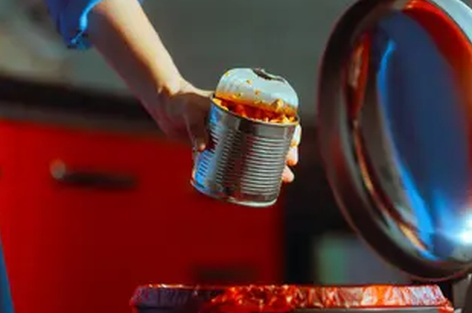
1. Between the bin opening located at 287,300 and the tin can located at 247,139, what's the distance?
Around 0.5 ft.
2. Quick one: depth of the tin can located at 247,139?
Somewhere near 4.4 ft.
3. Distance from camera: which is greater, the round bin lid located at 424,131 or the bin opening located at 287,300?
The round bin lid, I'd say.
4. what is distance of the surface at 101,243 to the camera
That's 6.3 ft.
5. Tell which is farther away: the surface at 405,137 or the surface at 175,108.
the surface at 405,137
6. How far away from the viewer does the surface at 63,287 sit?
The surface at 63,287 sits about 6.1 ft away.
7. Kindly provide the distance between the round bin lid located at 424,131 and the surface at 101,243.
Just about 1.7 ft.
